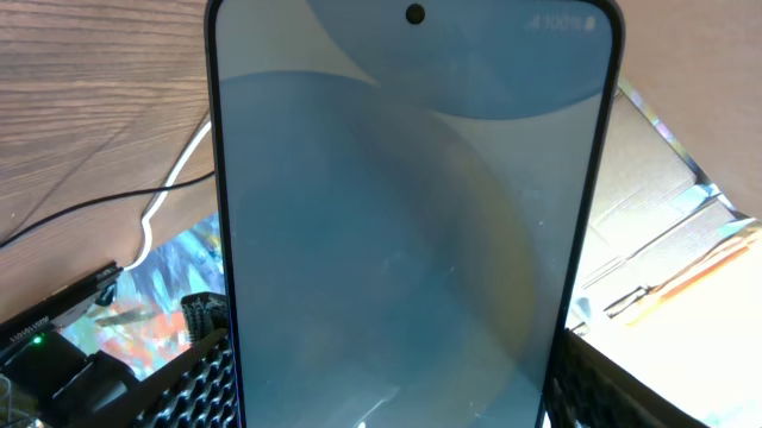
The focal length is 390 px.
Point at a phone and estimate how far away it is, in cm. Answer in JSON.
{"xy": [411, 113], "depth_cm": 7.4}
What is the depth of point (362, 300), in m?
0.09
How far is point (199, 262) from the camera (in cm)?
110.6
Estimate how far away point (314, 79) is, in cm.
7.2
